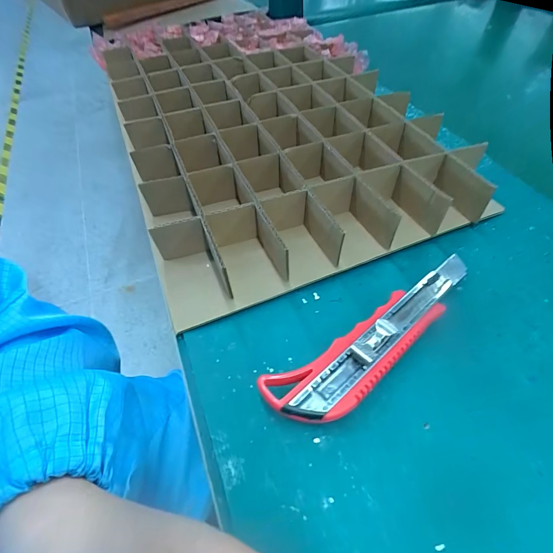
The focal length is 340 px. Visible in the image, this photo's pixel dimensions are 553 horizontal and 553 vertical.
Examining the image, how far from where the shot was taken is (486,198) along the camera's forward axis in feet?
0.910

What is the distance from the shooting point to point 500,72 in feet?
3.099

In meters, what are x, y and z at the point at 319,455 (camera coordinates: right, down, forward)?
(0.025, 0.105, 0.197)

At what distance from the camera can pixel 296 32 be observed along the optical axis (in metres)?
0.511

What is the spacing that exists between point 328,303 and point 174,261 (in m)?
0.135

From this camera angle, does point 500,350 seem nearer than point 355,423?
No

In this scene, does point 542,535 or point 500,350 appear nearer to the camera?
point 542,535

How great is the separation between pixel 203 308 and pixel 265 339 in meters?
0.052

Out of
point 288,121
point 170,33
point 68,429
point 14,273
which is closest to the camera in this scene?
point 68,429

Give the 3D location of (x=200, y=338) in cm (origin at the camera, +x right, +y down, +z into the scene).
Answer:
(-5.5, 4.5, 24.4)

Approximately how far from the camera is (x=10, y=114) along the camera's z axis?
1932 millimetres

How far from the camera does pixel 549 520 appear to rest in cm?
17.4

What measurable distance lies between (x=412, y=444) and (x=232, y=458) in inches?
4.18

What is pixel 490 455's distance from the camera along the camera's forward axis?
193mm

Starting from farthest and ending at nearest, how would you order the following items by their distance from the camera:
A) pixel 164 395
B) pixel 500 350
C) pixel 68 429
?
1. pixel 164 395
2. pixel 500 350
3. pixel 68 429

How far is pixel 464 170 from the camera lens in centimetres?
28.5

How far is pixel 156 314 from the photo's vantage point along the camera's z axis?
1.134m

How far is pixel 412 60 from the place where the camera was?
0.934 meters

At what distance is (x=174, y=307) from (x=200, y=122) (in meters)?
0.236

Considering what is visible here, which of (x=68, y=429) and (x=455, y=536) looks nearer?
(x=68, y=429)

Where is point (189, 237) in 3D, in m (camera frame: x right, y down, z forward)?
(-0.071, -0.032, 0.274)

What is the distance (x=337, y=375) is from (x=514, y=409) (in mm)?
111

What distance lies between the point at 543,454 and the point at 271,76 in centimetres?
45.9
